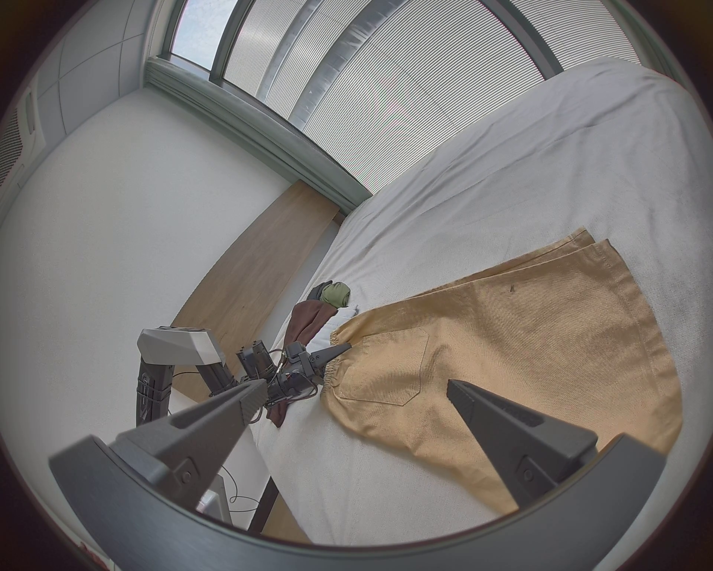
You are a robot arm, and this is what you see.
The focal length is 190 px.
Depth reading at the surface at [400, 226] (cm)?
roughly 57.5 cm
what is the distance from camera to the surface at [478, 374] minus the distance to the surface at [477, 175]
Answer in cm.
roughly -22.9 cm
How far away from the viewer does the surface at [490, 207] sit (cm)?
roughly 31.1 cm
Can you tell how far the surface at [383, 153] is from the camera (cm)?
roughly 108.2 cm
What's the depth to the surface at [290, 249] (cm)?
roughly 112.3 cm
